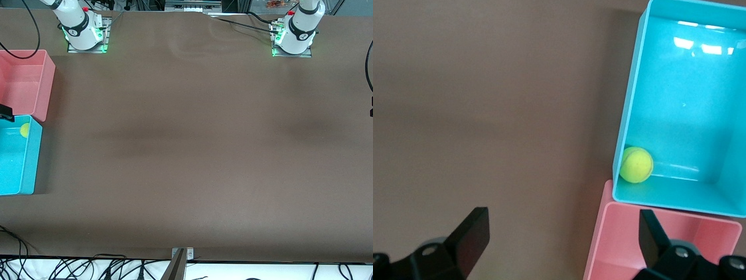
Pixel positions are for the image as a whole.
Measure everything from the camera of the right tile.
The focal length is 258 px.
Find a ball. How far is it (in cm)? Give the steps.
Position in the image: (636, 164)
Edge pixels: (634, 183), (640, 147)
Apparent span = sqrt((640 - 634)^2 + (183 - 147)^2) = 36 px
Actual span ≈ 6.7 cm
Distance from the camera = focal length * actual span / apparent span = 258 * 6.7 / 36 = 48.0 cm
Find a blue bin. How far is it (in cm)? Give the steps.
Position in the image: (634, 68)
Edge pixels: (691, 210), (722, 4)
Apparent span = sqrt((722 - 691)^2 + (210 - 4)^2) = 208 px
Actual span ≈ 32.3 cm
Distance from the camera = focal length * actual span / apparent span = 258 * 32.3 / 208 = 40.1 cm
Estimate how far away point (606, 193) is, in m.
0.483
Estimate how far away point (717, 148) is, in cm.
50.5
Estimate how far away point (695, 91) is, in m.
0.478
